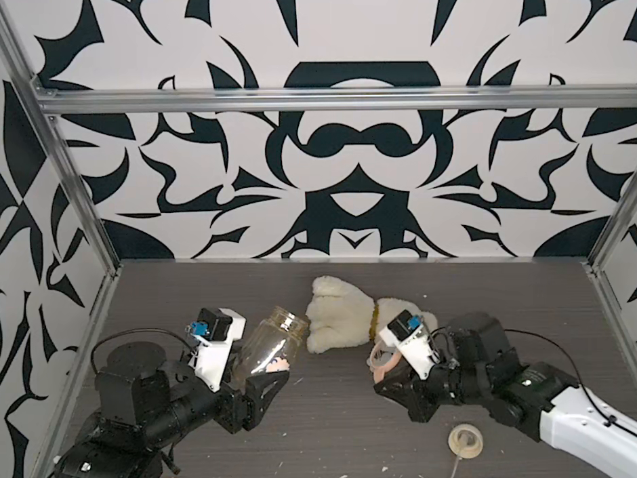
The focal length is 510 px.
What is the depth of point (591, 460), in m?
0.539
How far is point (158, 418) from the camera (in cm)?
55.5
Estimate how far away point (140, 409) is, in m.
0.514
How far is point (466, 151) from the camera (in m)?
1.059
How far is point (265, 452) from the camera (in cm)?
94.1
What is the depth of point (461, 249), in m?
1.241
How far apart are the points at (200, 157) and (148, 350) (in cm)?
63.5
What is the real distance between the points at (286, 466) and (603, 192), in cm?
89.8
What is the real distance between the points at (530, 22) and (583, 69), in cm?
14.8
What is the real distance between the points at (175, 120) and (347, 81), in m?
0.341
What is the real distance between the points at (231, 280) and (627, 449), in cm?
91.9
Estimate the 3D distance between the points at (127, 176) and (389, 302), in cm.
61.6
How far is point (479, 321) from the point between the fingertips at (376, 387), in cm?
22.5
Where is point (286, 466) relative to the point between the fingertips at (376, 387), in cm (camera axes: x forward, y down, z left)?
12.4, 15.8, 14.9
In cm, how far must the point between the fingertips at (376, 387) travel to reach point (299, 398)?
25.9
